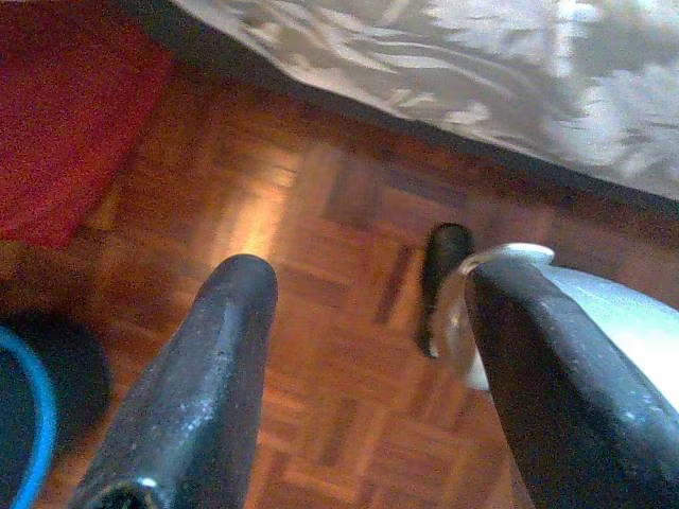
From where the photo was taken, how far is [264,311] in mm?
84

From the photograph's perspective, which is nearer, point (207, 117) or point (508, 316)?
point (508, 316)

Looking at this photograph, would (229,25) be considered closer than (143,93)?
Yes

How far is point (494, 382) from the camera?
0.09 metres

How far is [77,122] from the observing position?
0.50 m

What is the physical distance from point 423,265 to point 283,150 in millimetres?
272

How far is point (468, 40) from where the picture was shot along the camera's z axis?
0.870ft

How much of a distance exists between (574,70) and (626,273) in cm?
50.7

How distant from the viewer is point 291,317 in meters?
0.66

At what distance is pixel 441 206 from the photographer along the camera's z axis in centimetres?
63.5

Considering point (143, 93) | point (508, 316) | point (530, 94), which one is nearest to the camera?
point (508, 316)

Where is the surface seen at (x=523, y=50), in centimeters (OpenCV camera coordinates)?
(11.2, -12.4, 25.8)

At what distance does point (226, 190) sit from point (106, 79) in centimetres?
20.4

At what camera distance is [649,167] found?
34.3 cm

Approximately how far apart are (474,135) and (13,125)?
0.47 meters

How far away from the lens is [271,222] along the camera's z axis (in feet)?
2.10

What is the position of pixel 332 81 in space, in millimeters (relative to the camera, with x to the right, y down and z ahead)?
(-7, -153, 377)

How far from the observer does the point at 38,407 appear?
1.670 feet

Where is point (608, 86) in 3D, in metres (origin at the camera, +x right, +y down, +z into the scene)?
(0.171, -0.106, 0.267)

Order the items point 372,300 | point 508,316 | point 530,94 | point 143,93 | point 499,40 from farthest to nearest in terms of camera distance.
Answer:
point 372,300 > point 143,93 > point 530,94 > point 499,40 > point 508,316

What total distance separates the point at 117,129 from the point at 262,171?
0.645 ft

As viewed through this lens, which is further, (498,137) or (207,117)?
(207,117)

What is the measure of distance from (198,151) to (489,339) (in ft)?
1.99
